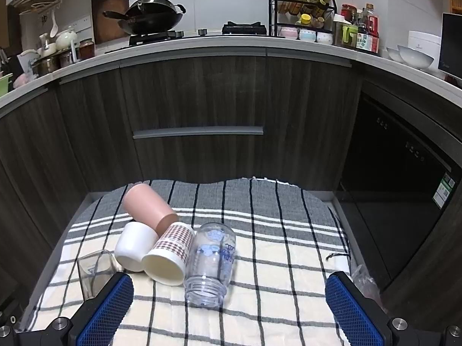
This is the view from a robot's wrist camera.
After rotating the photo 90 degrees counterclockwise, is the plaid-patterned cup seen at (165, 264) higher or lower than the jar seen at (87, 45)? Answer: Higher.
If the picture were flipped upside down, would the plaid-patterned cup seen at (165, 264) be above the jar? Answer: Yes.
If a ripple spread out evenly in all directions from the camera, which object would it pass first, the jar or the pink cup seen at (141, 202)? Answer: The pink cup.
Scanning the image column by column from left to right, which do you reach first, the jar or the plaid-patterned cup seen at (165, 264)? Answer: The jar.
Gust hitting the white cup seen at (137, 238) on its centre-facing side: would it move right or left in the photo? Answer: Left.
